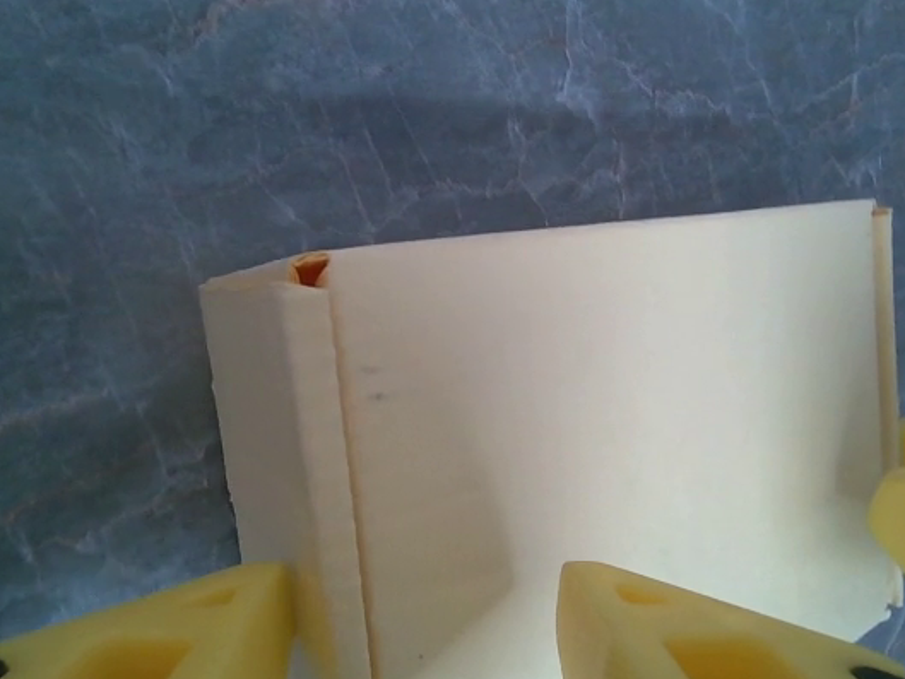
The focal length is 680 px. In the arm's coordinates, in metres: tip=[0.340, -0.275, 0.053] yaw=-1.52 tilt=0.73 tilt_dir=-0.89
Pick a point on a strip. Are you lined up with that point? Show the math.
Strip: pixel (325, 498)
Going straight down, the gripper lands at: (424, 592)
Gap right in the picture ~ -0.014 m
Gap up in the picture ~ 0.016 m
Picture right, in the arm's axes = (cos(yaw), sin(yaw)) = (cos(-1.52), sin(-1.52)) = (0.051, -0.999)
Picture up, in the arm's axes = (-sin(yaw), cos(yaw)) = (0.999, 0.051)
Move = gap right * picture right + gap up * picture up = -0.014 * (0.051, -0.999) + 0.016 * (0.999, 0.051) = (0.015, 0.015) m
New position = tip + move = (0.340, -0.275) + (0.015, 0.015) = (0.355, -0.260) m
Length of the move = sqrt(0.015**2 + 0.015**2) = 0.021 m
Lined up (within 0.02 m)? 0.021 >= 0.02, so no
